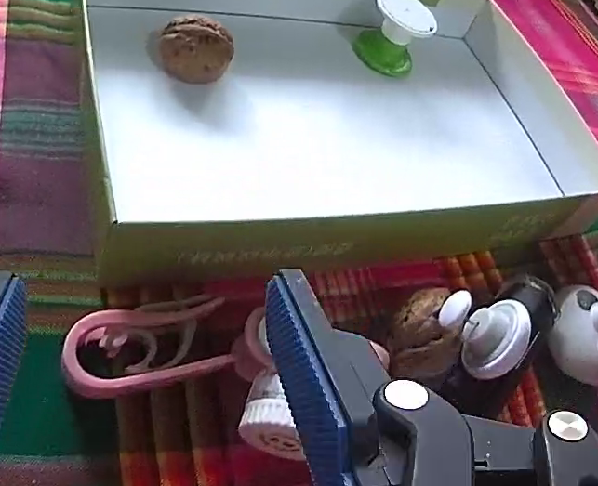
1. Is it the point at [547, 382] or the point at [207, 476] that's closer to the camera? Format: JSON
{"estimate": "point at [207, 476]"}
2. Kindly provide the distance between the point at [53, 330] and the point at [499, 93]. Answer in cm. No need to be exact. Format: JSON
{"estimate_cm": 27}
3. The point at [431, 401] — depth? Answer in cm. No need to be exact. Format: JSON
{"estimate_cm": 9}
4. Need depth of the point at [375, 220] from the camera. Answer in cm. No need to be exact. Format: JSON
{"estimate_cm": 18}
